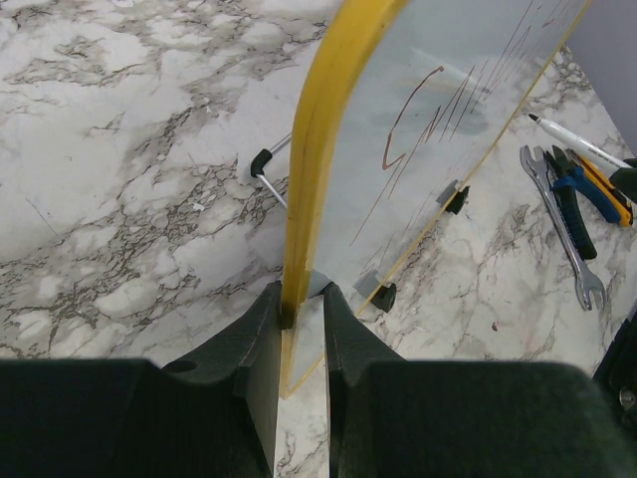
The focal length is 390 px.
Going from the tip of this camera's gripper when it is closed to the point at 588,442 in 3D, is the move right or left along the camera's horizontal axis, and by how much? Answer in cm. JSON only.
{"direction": "right", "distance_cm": 2.7}

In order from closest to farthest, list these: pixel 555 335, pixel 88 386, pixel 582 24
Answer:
pixel 88 386 < pixel 555 335 < pixel 582 24

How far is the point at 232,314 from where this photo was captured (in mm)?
297

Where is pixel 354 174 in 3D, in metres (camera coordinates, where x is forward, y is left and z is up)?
(0.094, -0.008, 0.017)

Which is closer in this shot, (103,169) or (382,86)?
(382,86)

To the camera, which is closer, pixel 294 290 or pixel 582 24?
pixel 294 290

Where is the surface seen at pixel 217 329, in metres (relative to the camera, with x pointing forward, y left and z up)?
(0.290, 0.078, -0.064)

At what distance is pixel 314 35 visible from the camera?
396 millimetres

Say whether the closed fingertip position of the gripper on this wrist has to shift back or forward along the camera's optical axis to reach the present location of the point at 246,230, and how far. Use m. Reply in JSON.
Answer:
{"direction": "forward", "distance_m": 0.168}

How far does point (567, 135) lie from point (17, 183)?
1.235 feet

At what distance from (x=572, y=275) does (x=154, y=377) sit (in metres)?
0.557

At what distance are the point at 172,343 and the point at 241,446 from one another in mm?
232

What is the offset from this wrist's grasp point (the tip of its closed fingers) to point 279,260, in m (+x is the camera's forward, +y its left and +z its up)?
(0.174, 0.028, 0.005)

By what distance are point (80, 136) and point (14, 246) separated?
0.088m

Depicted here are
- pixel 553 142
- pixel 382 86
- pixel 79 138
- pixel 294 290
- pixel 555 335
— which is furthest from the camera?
pixel 553 142

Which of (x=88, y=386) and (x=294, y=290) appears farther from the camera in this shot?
(x=294, y=290)

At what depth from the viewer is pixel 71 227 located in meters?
0.265

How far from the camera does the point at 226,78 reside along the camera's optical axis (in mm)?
343

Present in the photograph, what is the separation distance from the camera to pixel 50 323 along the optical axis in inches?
9.74

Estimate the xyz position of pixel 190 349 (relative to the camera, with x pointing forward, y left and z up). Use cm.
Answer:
(27.9, 9.4, -7.6)

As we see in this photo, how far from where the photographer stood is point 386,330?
0.352 metres

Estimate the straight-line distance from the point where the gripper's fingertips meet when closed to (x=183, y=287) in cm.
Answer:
16.8

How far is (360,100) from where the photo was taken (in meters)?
0.070

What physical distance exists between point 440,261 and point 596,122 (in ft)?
1.370

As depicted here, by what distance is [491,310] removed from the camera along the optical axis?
41.2cm

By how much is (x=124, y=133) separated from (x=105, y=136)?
0.014 metres

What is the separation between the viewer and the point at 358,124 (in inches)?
3.01
